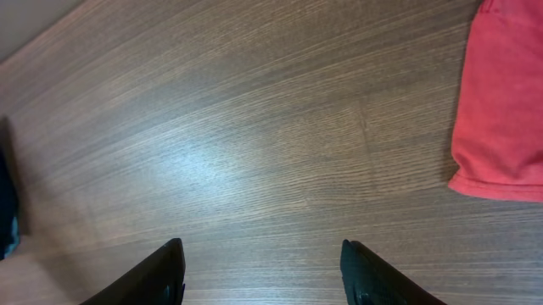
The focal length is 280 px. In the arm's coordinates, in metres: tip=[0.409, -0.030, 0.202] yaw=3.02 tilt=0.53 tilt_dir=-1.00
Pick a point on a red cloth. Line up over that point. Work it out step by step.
Red cloth: pixel (498, 128)
Where the gripper would land: (339, 178)
Error right in the picture: about 0.137 m
Error up in the picture: about 0.051 m
Picture right, in the arm's axes = (cos(yaw), sin(yaw)) = (cos(3.02), sin(3.02)) = (-0.993, 0.121)
Picture up, in the arm's axes = (-sin(yaw), cos(yaw)) = (-0.121, -0.993)
Move = error right * picture right + error up * picture up = 0.137 * (-0.993, 0.121) + 0.051 * (-0.121, -0.993) = (-0.142, -0.034) m
New position = tip + move = (0.409, -0.030) + (-0.142, -0.034) = (0.267, -0.064) m
Distance to move = sqrt((-0.142)^2 + (-0.034)^2) = 0.146 m
Lined up before the move (within 0.02 m)? 0.146 >= 0.02, so no
